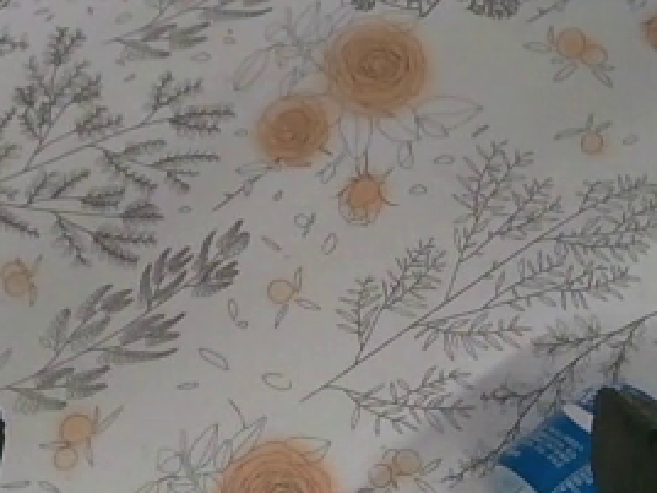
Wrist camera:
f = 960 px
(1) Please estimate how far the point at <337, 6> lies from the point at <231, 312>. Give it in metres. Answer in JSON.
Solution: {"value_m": 0.133}
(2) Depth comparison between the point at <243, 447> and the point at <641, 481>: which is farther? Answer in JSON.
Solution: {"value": "point at <243, 447>"}
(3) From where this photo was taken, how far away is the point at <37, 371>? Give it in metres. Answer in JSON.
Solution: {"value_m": 0.350}
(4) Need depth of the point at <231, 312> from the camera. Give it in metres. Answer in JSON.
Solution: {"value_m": 0.357}
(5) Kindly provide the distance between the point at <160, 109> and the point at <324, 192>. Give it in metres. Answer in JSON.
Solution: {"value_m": 0.074}
